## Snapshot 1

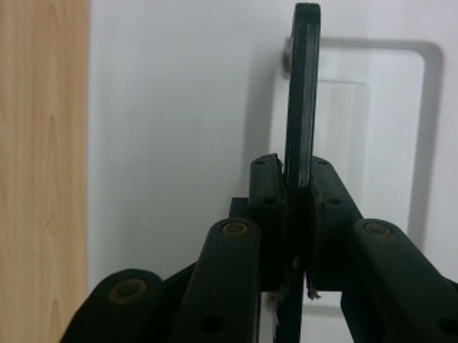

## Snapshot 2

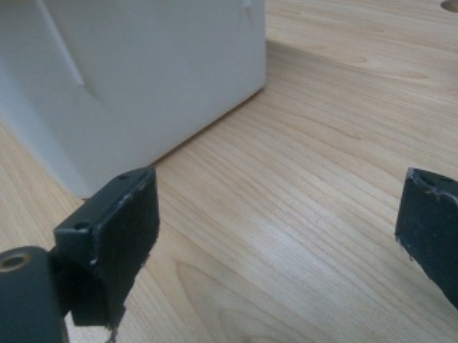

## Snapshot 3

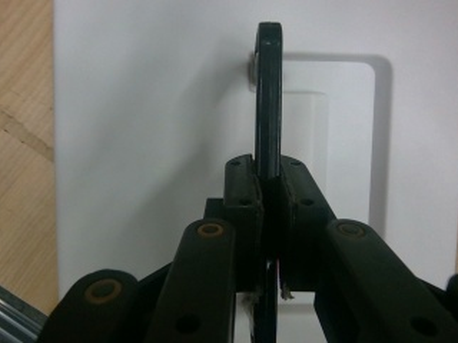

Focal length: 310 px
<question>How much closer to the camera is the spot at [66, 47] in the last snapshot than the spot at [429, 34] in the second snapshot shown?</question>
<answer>115 mm</answer>
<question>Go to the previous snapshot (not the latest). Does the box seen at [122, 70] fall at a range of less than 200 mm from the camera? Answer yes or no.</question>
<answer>yes</answer>
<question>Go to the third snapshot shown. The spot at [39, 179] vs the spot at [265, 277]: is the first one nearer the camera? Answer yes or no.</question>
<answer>no</answer>
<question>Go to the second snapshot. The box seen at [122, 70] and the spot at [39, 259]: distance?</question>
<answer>~108 mm</answer>
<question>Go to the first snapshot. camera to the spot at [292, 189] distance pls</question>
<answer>~88 mm</answer>
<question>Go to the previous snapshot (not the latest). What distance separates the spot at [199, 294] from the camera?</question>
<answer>~133 mm</answer>
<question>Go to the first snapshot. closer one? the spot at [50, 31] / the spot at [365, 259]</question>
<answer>the spot at [365, 259]</answer>
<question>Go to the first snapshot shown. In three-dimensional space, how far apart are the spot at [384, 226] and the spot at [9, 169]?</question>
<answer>~348 mm</answer>
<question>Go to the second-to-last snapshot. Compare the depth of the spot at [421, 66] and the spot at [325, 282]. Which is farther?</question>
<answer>the spot at [421, 66]</answer>
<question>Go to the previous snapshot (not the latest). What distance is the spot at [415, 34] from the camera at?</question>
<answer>~278 mm</answer>
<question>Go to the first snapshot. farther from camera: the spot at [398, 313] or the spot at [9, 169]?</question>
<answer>the spot at [9, 169]</answer>
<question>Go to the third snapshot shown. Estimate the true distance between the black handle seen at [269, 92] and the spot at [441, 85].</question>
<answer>~120 mm</answer>
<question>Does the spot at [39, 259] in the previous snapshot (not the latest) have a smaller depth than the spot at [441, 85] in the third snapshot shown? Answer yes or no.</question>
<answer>yes</answer>
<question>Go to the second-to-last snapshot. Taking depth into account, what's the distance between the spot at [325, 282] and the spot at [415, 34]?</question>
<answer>~265 mm</answer>
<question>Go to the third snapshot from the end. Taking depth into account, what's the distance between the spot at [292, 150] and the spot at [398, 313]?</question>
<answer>~49 mm</answer>
